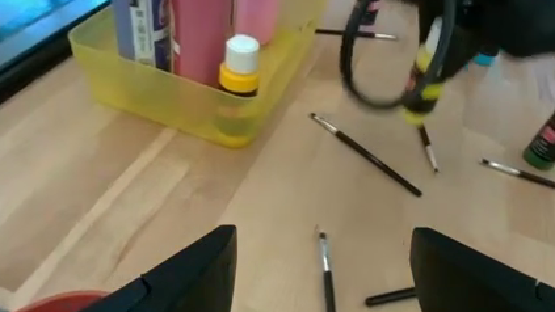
**Considering the location of the small yellow bottle at (240, 67), what displacement along the camera's left/right, up/down and forward/back would the translucent yellow plastic tray at (222, 118) need to reach it? [centimetres]**
right 2 cm, up 4 cm and back 3 cm

**is the small yellow bottle at (240, 67) less than 1 cm across
True or false?**
false

